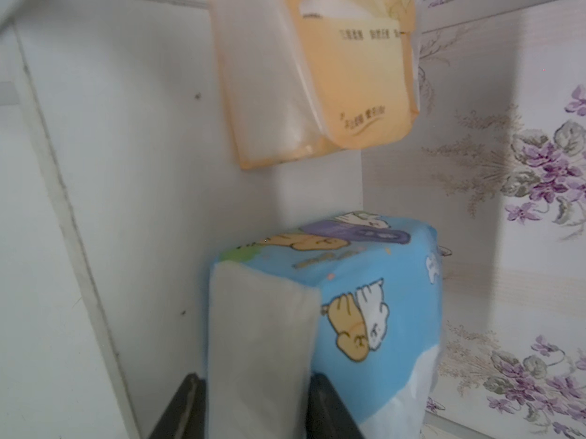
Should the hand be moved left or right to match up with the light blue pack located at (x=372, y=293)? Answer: right
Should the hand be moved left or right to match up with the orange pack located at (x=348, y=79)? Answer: right
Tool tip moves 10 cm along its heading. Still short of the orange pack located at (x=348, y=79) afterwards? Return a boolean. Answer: false
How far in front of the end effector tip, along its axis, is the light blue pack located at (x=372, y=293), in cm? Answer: around 2.2 cm
